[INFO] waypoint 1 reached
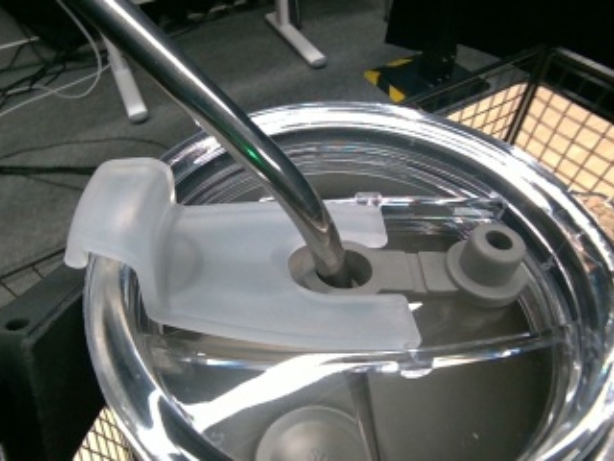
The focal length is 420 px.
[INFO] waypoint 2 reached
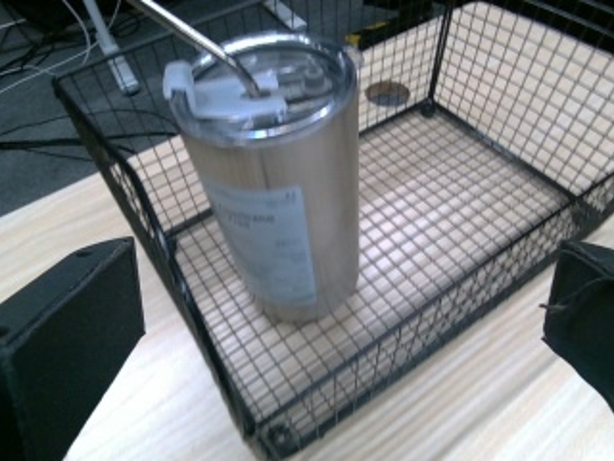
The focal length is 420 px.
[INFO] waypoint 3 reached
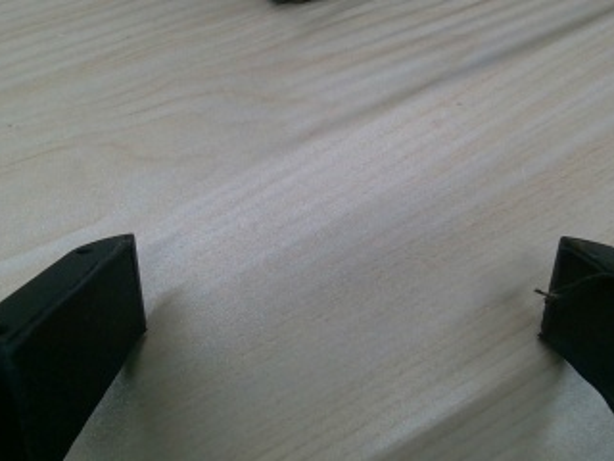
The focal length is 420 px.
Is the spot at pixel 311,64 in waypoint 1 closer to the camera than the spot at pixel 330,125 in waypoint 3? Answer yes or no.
no
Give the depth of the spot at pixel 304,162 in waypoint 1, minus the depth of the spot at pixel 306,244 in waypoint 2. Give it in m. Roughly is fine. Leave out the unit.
-0.1
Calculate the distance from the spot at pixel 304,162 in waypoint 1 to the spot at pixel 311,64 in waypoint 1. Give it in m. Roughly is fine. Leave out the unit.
1.7
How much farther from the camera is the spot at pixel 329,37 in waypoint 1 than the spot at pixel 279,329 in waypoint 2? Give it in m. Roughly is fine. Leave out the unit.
1.6
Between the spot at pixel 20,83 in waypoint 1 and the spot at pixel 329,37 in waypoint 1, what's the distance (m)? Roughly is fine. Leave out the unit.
1.3
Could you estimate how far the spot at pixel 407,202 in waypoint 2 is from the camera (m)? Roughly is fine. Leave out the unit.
0.4
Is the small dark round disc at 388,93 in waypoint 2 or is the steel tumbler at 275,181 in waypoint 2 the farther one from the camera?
small dark round disc
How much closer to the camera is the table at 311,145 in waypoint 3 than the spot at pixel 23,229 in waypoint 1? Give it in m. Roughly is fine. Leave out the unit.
1.1
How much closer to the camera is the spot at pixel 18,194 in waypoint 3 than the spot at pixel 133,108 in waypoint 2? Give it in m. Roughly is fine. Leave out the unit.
1.4
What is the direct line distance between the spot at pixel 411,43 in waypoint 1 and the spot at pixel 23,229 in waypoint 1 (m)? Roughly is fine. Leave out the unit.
1.4
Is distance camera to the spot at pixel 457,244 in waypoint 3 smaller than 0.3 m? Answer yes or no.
yes
